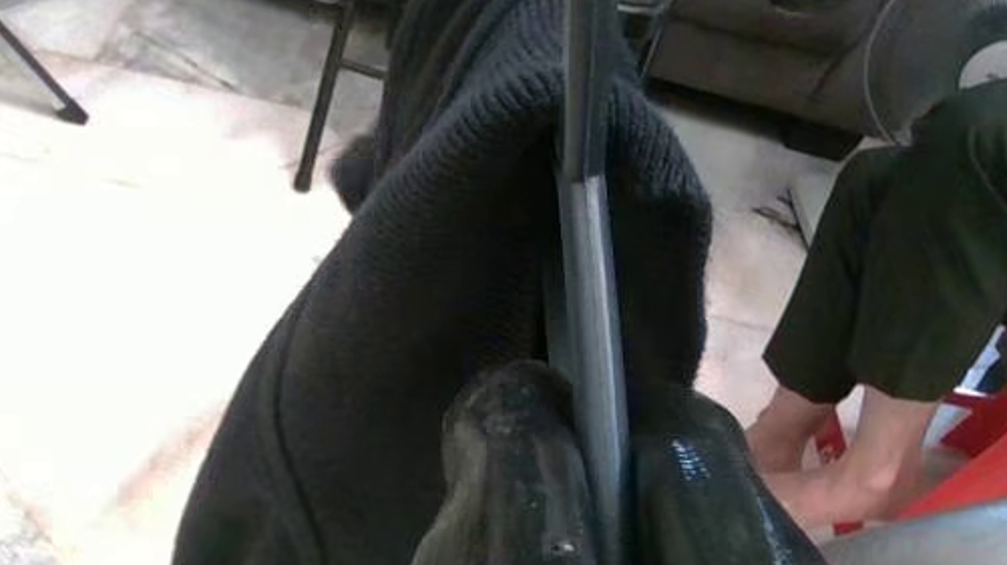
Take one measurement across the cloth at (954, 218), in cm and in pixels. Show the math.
Real size ≈ 26.5 cm
Edges: (952, 100), (957, 383)
Apparent size = √((957 − 952)² + (383 − 100)²) = 283 px
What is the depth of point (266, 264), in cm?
106.7
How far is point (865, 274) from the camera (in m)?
0.78
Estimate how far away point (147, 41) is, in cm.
130.1
